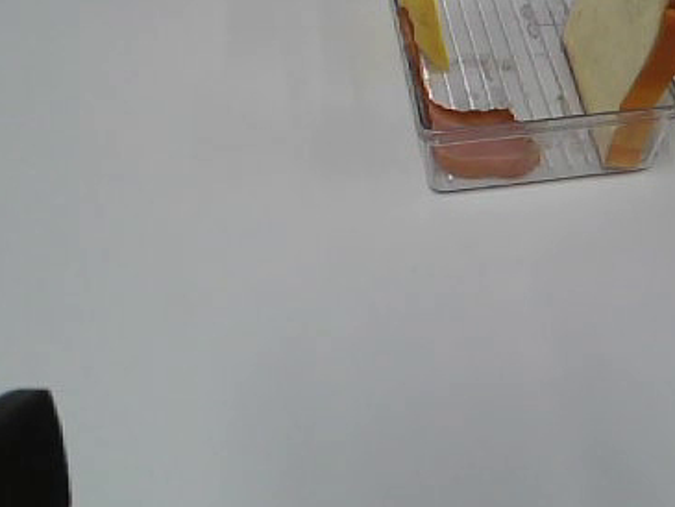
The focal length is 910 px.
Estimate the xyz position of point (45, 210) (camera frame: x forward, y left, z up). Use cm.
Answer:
(48.6, 14.8, 2.3)

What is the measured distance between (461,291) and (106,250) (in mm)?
177

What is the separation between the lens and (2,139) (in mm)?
519

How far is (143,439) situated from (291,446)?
0.206ft

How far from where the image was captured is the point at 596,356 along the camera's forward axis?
1.346 ft

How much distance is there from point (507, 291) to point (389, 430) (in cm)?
9.1

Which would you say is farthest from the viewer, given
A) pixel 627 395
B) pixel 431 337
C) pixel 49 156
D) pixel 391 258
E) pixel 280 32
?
pixel 280 32

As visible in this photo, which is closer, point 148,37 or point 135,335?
point 135,335

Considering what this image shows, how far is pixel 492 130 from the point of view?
44.5 centimetres

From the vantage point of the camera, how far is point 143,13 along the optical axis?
0.581 meters

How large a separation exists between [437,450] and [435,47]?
253mm

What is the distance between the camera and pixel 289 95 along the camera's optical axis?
0.529m

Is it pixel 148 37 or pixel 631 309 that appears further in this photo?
pixel 148 37

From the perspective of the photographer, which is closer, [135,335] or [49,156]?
[135,335]

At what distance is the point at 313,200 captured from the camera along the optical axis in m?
0.479

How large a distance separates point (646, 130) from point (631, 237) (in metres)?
0.055

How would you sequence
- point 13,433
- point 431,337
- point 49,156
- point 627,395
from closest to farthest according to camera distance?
point 13,433 → point 627,395 → point 431,337 → point 49,156

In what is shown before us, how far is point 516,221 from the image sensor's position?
46.1 cm

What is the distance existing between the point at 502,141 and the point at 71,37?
0.281 meters

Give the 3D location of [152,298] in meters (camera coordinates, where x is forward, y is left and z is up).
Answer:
(0.447, 0.087, -0.021)

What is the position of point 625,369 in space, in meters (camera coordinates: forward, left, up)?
(0.405, -0.130, -0.052)

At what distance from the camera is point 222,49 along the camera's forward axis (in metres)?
0.557

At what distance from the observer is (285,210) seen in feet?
1.561
